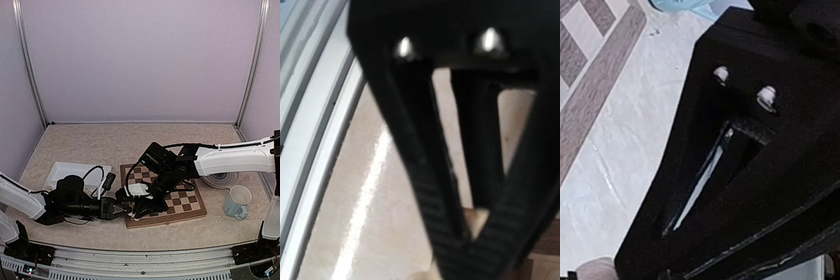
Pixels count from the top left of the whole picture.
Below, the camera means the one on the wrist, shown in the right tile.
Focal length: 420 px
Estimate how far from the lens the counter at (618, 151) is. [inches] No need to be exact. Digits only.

11

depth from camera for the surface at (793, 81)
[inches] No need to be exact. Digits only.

4

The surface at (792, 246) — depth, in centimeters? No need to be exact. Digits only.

11

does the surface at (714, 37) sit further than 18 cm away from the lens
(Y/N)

N

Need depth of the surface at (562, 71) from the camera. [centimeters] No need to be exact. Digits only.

21

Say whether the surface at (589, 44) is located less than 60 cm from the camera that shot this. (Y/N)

Y

